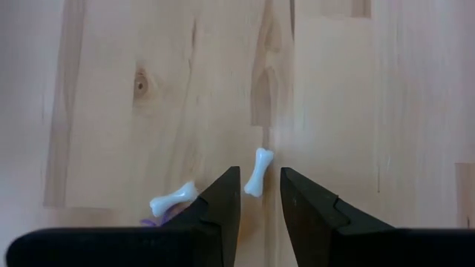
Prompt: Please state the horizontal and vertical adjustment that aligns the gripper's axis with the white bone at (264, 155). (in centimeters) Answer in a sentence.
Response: Correction is 0.3 centimeters to the right and 0.3 centimeters up.

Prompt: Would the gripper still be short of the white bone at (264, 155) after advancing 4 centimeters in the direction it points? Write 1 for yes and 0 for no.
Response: 0

